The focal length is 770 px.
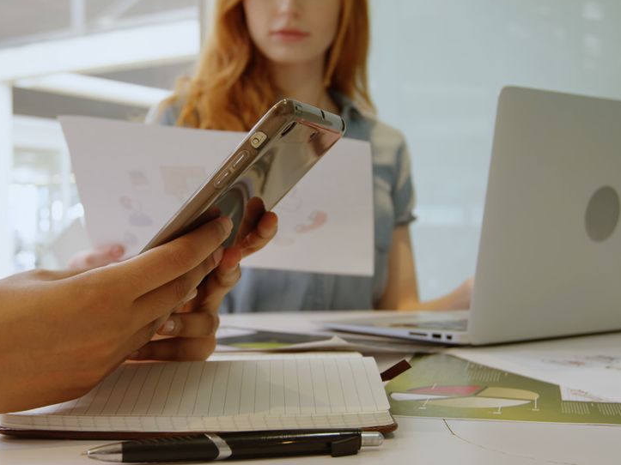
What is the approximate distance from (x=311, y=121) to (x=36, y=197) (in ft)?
9.49

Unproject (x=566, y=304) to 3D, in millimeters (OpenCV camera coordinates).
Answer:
(311, 87, 950)

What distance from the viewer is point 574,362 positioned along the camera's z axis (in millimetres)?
804

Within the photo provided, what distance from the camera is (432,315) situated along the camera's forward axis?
113 centimetres

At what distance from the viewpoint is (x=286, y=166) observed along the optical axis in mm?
558

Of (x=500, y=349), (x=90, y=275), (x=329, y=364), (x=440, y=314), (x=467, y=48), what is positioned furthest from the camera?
(x=467, y=48)

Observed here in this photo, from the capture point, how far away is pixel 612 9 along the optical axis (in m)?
2.41

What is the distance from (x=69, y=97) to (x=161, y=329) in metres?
2.71

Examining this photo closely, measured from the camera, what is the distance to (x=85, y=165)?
0.97 metres

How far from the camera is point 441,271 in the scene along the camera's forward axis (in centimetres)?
284

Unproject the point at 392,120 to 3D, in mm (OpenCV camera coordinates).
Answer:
(315, -429, 2967)

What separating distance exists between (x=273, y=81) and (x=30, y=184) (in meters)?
1.87

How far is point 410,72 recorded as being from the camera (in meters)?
2.91

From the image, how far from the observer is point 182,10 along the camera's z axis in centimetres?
302

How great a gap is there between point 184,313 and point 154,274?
8.2 inches

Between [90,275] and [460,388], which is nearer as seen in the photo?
[90,275]

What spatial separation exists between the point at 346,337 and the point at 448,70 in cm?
200

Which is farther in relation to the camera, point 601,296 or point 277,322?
point 277,322

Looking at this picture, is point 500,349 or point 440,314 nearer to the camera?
point 500,349

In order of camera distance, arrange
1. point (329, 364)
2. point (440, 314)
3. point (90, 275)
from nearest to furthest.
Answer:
point (90, 275)
point (329, 364)
point (440, 314)

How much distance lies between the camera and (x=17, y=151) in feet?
10.2

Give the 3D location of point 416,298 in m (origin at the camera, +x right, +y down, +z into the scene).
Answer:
(0.22, 0.14, 1.64)

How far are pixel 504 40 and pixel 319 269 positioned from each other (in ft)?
5.80
